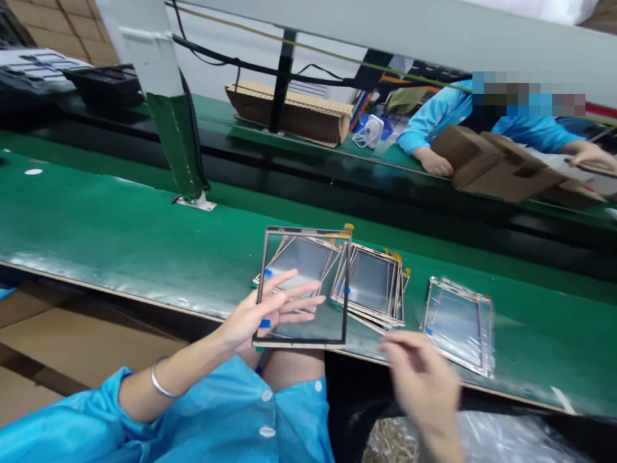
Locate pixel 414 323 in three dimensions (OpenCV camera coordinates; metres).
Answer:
(0.211, 0.251, 0.453)

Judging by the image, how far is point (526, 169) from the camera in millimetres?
935

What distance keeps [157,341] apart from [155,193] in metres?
0.66

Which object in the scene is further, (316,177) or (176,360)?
(316,177)

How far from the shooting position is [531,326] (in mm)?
563

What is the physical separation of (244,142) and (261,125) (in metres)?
0.19

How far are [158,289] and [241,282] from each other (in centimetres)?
15.0

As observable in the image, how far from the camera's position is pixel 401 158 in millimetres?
1117

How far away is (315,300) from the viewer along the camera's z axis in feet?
0.91

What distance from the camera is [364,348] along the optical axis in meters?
0.38

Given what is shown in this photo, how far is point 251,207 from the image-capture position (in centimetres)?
56.8

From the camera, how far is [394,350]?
0.802 ft

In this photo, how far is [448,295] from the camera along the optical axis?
54.0cm

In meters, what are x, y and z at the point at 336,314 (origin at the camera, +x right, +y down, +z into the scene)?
(0.051, 0.211, 0.401)

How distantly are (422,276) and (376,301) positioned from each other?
187 mm

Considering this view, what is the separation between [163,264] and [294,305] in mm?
290

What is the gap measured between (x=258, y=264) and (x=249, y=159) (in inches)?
21.40

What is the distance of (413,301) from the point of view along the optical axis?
0.49 meters

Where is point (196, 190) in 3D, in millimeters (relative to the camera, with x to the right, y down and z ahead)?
(-258, -126, 439)
